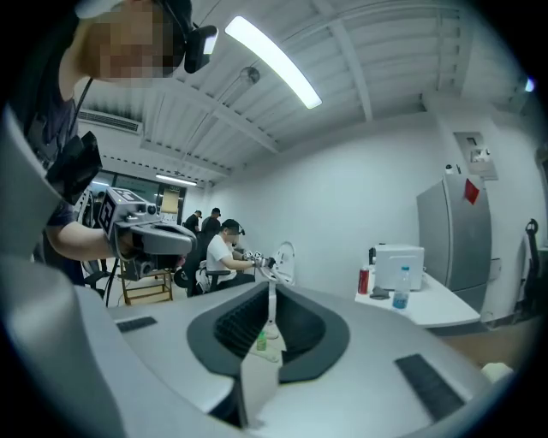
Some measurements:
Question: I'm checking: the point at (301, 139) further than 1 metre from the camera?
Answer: Yes.

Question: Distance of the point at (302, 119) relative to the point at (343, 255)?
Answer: Around 2.12 metres, point to point.

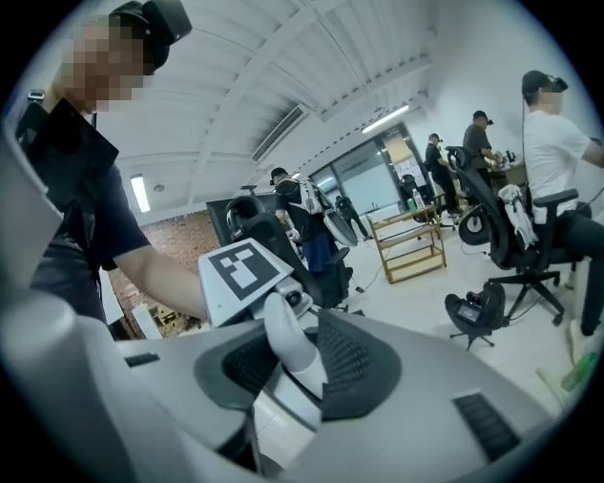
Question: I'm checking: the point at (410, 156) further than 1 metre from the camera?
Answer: Yes.

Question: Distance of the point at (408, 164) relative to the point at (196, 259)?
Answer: Around 6.08 metres, point to point.

